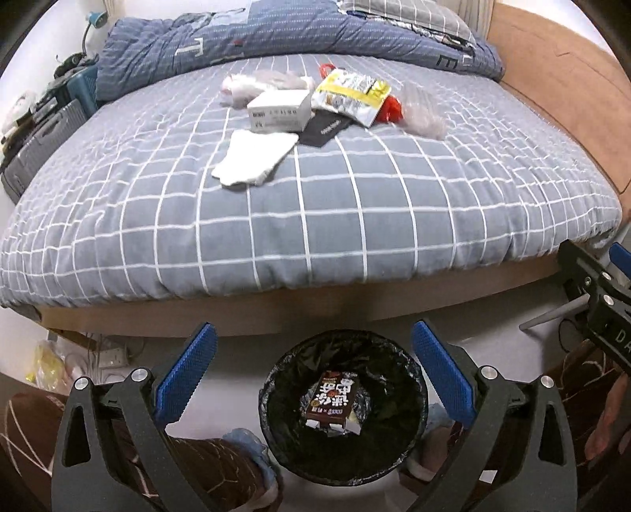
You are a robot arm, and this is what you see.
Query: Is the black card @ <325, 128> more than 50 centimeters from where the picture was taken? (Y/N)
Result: N
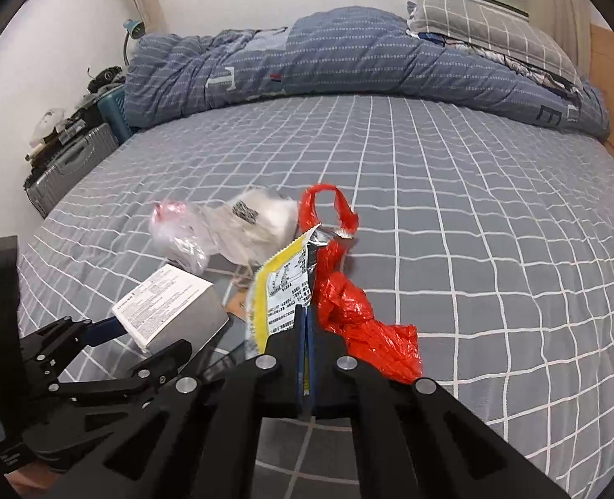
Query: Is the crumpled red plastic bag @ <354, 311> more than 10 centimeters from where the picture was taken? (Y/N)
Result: Y
